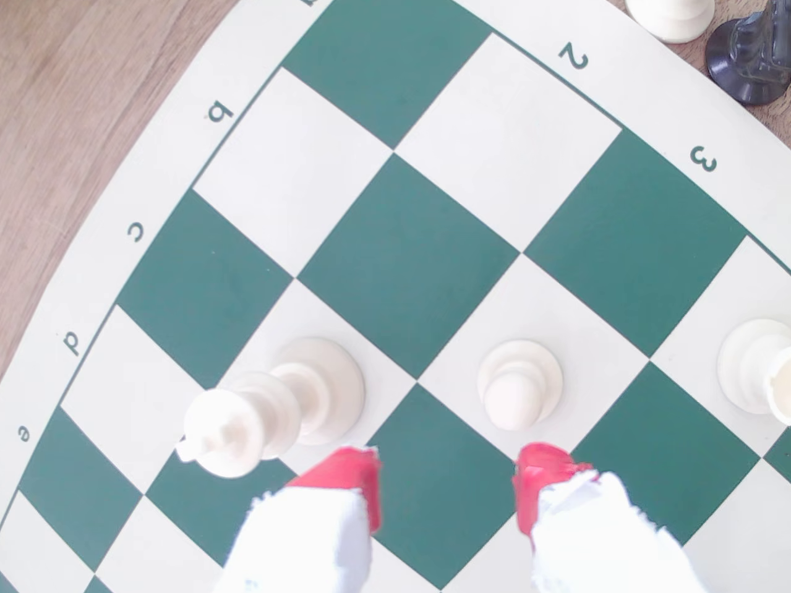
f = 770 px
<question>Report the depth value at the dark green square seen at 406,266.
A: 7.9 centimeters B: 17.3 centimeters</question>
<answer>B</answer>
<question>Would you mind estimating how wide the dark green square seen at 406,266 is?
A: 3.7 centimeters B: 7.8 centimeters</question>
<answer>A</answer>
